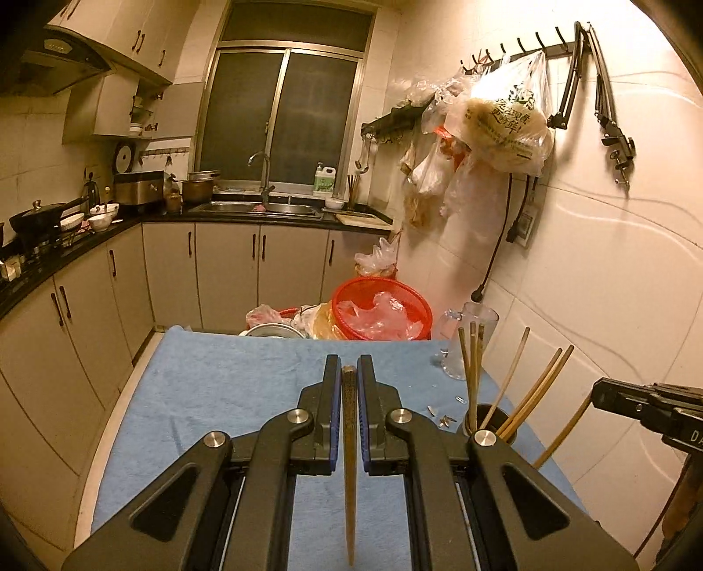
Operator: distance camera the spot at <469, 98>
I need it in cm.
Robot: Somewhere near 43.4 cm.
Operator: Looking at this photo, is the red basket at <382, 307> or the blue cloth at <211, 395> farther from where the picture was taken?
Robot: The red basket, by depth.
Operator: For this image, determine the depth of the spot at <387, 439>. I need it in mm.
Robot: Close to 72 mm.
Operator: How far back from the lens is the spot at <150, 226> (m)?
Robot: Roughly 1.146 m from the viewpoint.
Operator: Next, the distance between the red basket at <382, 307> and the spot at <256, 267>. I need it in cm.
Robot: They're about 87.4 cm apart.
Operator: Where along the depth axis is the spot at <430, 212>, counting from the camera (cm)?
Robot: Around 103.1 cm.
